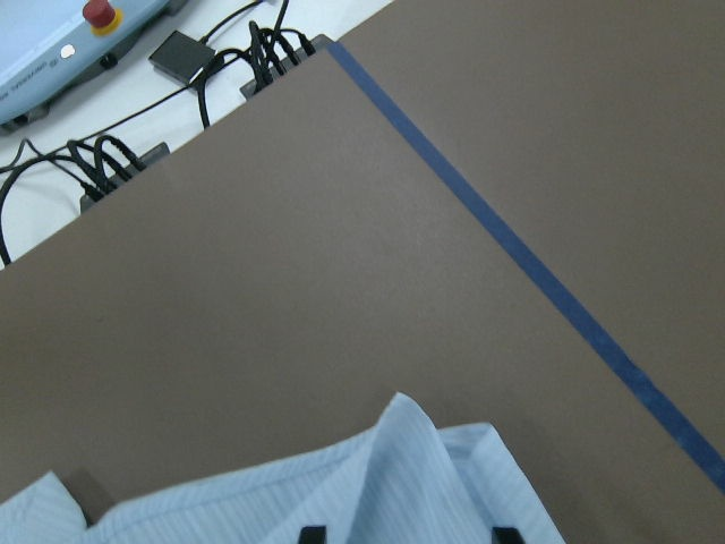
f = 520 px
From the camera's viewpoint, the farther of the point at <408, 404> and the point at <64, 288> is the point at <64, 288>.
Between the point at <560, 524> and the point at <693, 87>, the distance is 235 mm.
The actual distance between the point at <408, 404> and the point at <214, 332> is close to 118 mm.
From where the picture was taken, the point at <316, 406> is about 262 mm away.
